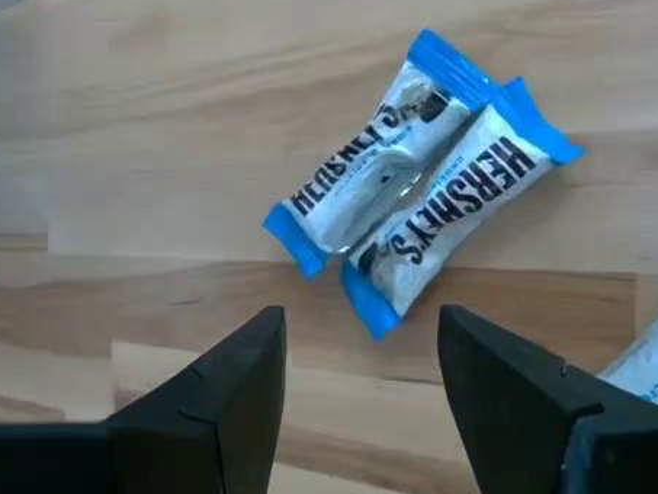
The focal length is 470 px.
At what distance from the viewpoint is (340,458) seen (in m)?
0.192

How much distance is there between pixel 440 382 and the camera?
0.173 m

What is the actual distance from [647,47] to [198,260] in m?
0.185

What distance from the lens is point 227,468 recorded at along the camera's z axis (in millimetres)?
64

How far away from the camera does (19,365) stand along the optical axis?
0.918 ft

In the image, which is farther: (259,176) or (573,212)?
(259,176)

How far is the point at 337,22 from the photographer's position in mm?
181

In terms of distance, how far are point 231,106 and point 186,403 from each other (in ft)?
0.539

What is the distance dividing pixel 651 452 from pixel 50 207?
0.285 meters

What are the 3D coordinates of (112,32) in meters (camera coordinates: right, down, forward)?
(-0.107, -0.106, 0.231)

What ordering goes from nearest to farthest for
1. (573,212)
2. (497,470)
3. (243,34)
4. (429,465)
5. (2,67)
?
(497,470), (573,212), (429,465), (243,34), (2,67)

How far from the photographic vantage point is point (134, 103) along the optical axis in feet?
0.748

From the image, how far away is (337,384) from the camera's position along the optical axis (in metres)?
0.191

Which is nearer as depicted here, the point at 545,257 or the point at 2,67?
the point at 545,257

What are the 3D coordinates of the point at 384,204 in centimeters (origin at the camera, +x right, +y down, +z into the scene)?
(1.9, -1.5, 16.3)

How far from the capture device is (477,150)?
0.148 meters

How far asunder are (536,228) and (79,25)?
0.241 m

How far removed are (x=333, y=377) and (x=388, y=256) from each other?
0.198 ft

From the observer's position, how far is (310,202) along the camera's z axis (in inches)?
6.74

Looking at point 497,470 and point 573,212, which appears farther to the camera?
point 573,212

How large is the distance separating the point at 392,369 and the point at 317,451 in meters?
0.051

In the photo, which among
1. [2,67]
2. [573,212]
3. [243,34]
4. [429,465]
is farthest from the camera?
[2,67]

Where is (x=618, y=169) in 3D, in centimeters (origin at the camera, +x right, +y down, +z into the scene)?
(8.9, -2.4, 14.5)
